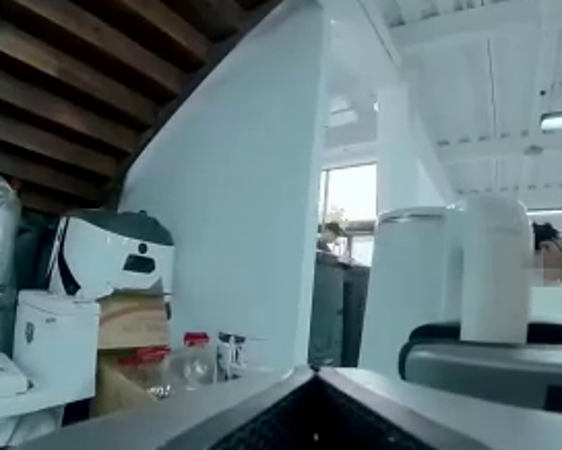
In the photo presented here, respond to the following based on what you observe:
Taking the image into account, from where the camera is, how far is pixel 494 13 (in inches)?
56.84

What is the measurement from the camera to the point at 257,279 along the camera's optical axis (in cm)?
138.8

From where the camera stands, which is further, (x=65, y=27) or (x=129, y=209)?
(x=129, y=209)

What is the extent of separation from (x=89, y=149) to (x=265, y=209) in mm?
1513

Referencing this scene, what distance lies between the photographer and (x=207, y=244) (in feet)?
5.315

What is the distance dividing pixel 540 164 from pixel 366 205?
251.6 centimetres

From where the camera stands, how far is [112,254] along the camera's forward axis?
1.334 metres

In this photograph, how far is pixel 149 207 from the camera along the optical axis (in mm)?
2034

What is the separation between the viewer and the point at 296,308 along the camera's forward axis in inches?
49.23

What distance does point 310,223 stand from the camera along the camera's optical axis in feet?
4.394

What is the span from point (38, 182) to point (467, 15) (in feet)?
10.202

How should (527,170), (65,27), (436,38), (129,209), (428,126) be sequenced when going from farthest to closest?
(527,170) → (428,126) → (129,209) → (436,38) → (65,27)

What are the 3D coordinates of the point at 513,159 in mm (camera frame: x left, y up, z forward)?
(-2953, 825, 3314)

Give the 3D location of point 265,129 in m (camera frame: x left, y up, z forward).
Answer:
(0.084, 0.490, 1.557)

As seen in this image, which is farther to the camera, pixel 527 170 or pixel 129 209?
pixel 527 170

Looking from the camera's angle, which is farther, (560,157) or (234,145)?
(560,157)

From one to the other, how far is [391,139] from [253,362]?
167.2 centimetres

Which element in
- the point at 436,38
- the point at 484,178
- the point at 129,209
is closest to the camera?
the point at 436,38

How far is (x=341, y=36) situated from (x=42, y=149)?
2068 millimetres

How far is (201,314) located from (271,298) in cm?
44.5

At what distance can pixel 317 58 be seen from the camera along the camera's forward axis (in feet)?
4.803

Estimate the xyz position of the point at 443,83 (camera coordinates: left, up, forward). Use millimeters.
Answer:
(-1375, 1221, 2316)

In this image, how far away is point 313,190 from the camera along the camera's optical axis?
1.357 m
